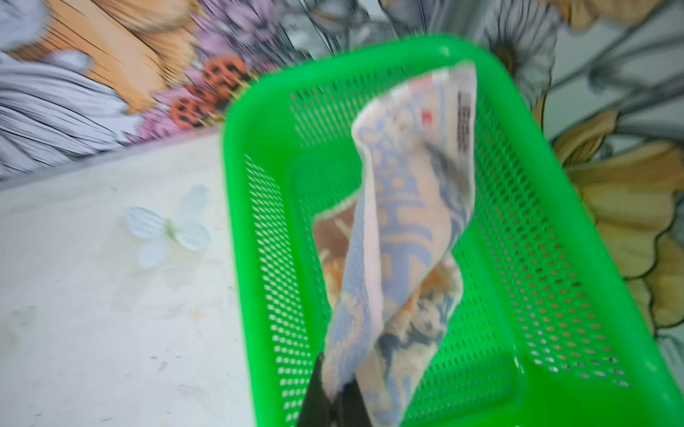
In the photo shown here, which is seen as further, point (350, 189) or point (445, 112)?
point (350, 189)

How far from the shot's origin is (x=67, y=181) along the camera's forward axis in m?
0.31

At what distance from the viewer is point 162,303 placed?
266mm

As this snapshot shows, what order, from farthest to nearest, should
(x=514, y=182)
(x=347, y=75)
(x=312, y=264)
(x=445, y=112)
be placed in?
1. (x=312, y=264)
2. (x=347, y=75)
3. (x=514, y=182)
4. (x=445, y=112)

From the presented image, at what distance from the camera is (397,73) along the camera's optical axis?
0.26 metres

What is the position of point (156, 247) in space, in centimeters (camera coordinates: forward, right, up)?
(28.7, -22.6, -3.9)

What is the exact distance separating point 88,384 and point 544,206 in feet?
1.55

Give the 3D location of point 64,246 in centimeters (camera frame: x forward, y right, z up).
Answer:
(28.8, -34.5, -3.8)

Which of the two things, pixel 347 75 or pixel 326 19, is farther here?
pixel 326 19

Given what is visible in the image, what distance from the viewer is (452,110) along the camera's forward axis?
0.636 ft

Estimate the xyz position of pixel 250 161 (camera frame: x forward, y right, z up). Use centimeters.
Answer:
(23.2, -8.8, 4.6)

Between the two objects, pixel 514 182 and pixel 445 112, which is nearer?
pixel 445 112

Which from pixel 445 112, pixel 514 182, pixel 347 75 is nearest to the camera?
pixel 445 112

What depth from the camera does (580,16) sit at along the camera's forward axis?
0.21 m

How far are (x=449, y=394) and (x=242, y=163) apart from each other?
0.29 metres

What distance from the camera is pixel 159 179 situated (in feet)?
1.03

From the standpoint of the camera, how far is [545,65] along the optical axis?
0.24 metres

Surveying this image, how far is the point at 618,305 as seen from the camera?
173 mm

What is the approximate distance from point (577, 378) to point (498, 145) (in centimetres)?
19.4

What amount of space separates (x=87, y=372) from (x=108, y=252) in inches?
4.86

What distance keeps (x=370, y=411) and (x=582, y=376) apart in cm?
18.7

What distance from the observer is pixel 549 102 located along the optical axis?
246 mm

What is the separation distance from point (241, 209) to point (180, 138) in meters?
0.23
